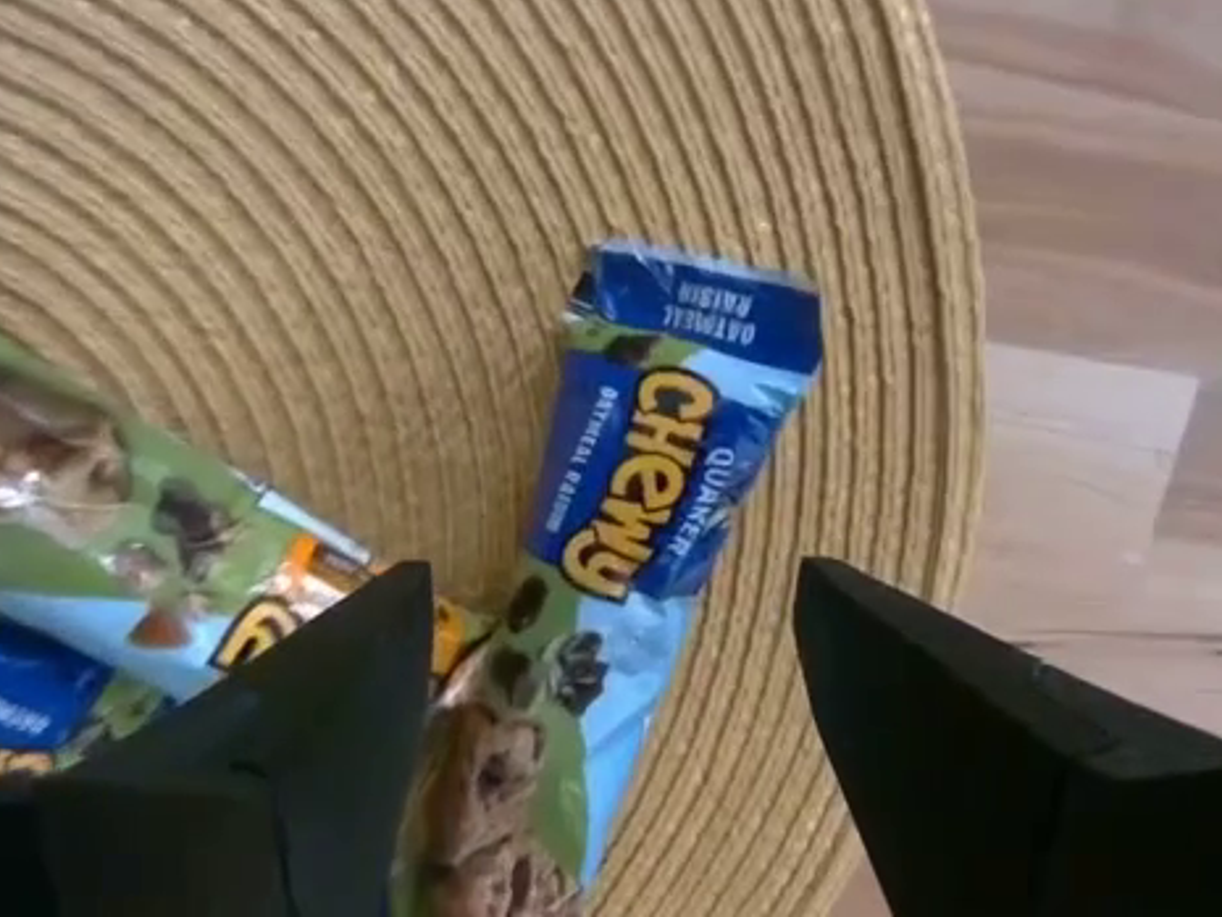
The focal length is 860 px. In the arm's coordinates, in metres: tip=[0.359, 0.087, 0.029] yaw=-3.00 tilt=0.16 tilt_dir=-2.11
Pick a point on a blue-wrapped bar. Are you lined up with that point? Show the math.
Blue-wrapped bar: at (653, 508)
Where the gripper would land: (581, 535)
Error right in the picture ≈ 0.011 m
Error up in the picture ≈ 0.005 m
Picture right, in the arm's axes = (cos(yaw), sin(yaw)) = (cos(-3.00), sin(-3.00)) = (-0.990, -0.141)
Picture up, in the arm's axes = (-sin(yaw), cos(yaw)) = (0.141, -0.990)
Move = error right · picture right + error up · picture up = 0.011 · (-0.990, -0.141) + 0.005 · (0.141, -0.990) = (-0.010, -0.007) m
Goal = tip + move = (0.359, 0.087) + (-0.010, -0.007) = (0.349, 0.080) m
Distance to move = √((-0.010)² + (-0.007)²) = 0.012 m
Lined up (within 0.02 m)? 0.012 < 0.02, so yes
